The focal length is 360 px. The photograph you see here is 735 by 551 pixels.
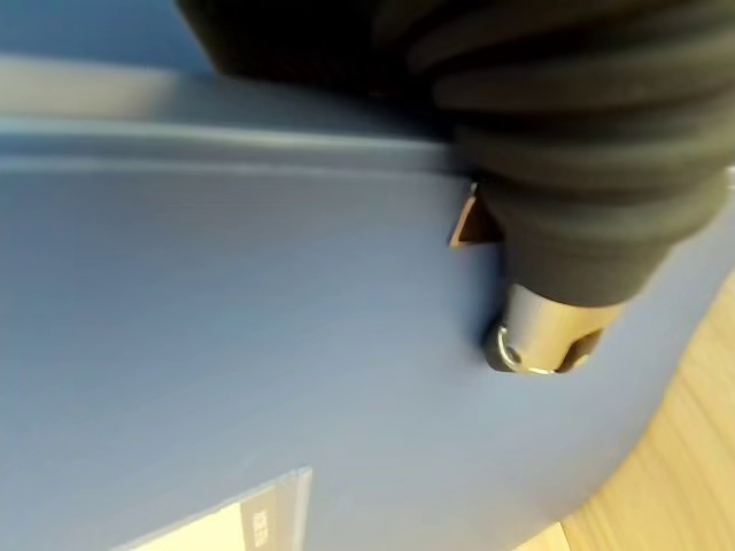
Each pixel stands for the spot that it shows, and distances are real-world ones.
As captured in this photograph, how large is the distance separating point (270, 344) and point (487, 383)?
0.227 ft

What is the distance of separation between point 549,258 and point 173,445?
0.288 feet

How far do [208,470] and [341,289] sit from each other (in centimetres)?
5.5

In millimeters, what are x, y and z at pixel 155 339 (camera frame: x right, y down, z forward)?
(-41, 8, 67)

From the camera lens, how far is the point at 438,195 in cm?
6.9

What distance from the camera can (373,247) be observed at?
0.07m

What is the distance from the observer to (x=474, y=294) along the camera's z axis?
0.09 metres

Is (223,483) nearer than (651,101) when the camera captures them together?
No

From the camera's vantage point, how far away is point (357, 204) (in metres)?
0.06

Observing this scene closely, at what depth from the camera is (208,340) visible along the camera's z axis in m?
0.07

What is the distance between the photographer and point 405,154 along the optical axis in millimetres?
62

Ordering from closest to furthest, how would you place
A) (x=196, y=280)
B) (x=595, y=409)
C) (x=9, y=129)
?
(x=9, y=129) → (x=196, y=280) → (x=595, y=409)

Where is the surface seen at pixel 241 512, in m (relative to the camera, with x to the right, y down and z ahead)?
(-0.035, 0.058, 0.097)

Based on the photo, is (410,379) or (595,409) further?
(595,409)

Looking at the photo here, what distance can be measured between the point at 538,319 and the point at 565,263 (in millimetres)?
20

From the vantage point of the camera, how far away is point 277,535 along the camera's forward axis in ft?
0.36

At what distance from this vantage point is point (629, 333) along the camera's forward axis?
133mm

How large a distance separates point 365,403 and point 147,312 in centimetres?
5.6

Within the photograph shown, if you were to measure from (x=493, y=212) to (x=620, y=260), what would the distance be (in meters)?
0.02

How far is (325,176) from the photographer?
0.193 ft

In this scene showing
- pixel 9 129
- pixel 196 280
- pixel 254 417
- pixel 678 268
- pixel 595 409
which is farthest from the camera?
pixel 595 409

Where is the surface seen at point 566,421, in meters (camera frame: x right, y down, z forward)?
(0.081, 0.053, 0.151)

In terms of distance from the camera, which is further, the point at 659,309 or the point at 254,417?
the point at 659,309
